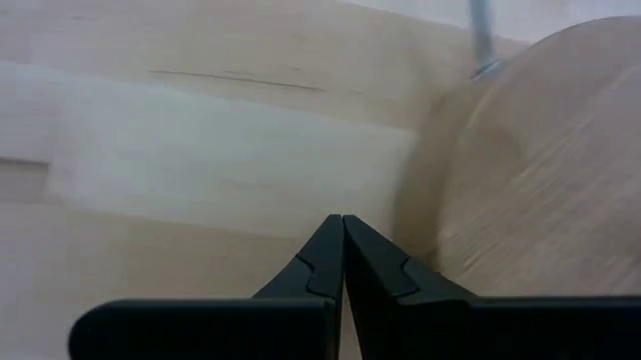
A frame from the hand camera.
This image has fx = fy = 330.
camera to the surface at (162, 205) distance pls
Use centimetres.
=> 10 cm
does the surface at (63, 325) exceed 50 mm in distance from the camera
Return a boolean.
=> true
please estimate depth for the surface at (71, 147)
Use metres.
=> 0.09 m
